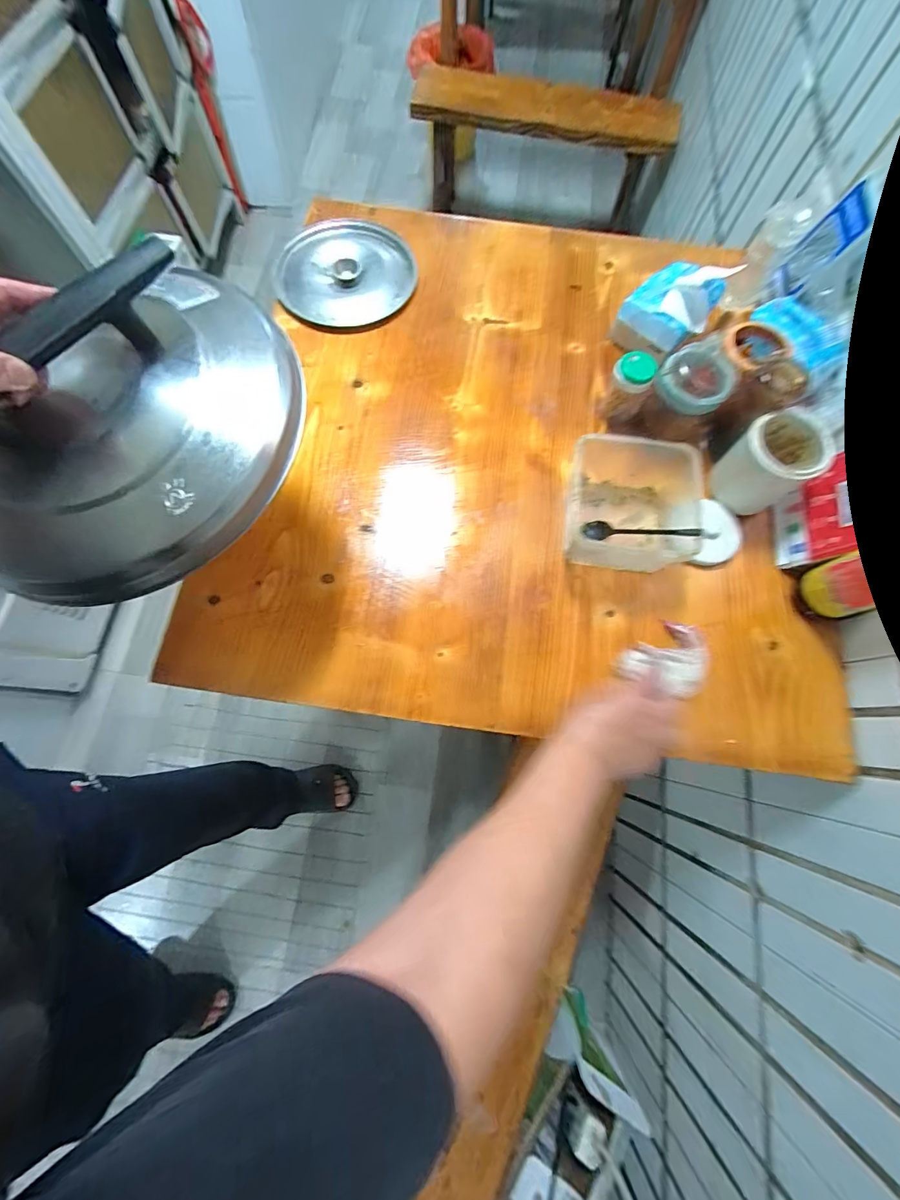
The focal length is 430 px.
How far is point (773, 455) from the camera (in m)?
0.475
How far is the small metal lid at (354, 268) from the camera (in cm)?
64.8
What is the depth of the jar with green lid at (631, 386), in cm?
56.1
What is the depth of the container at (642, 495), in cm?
50.9
